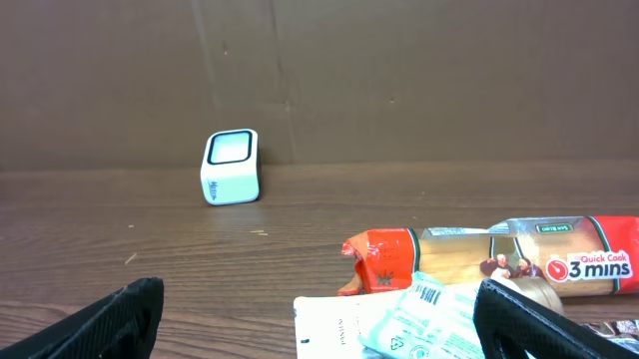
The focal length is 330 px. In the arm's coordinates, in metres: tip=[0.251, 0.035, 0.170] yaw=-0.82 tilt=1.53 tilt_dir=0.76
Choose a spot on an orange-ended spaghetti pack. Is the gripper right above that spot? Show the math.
Orange-ended spaghetti pack: at (577, 250)
Going straight down, the gripper lands: below the image
Offset right in the image ≈ 0.229 m
Offset up in the image ≈ 0.169 m
Image right, in the arm's axes = (cos(yaw), sin(yaw)) = (cos(-0.82), sin(-0.82)) = (0.682, -0.731)
Image up, in the arm's axes = (-sin(yaw), cos(yaw)) = (0.731, 0.682)
Move = offset right * image right + offset up * image up = 0.229 * (0.682, -0.731) + 0.169 * (0.731, 0.682) = (0.280, -0.052) m
Goal = tip + move = (0.251, 0.035) + (0.280, -0.052) = (0.531, -0.017) m
Distance to move = sqrt(0.280^2 + (-0.052)^2) = 0.285 m
Lined up (within 0.02 m)? 0.285 >= 0.02, so no
